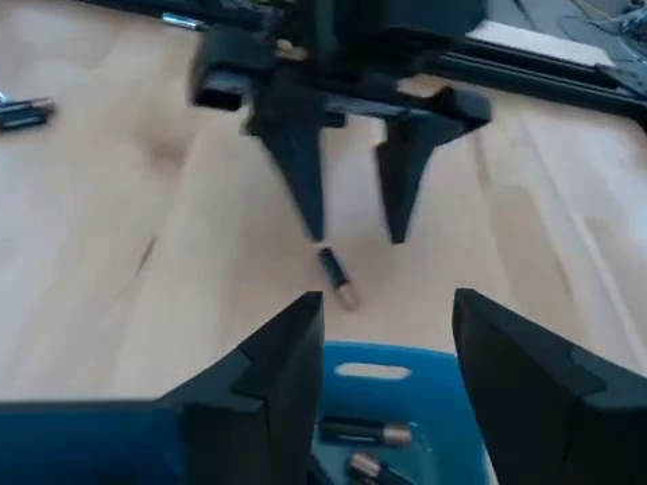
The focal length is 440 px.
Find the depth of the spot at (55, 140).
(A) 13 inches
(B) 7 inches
(A) 13 inches
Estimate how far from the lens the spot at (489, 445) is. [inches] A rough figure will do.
3 inches
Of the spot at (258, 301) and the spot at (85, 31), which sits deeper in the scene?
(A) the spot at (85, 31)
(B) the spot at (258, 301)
(A) the spot at (85, 31)
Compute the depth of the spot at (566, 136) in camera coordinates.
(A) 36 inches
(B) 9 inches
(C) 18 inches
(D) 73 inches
(C) 18 inches
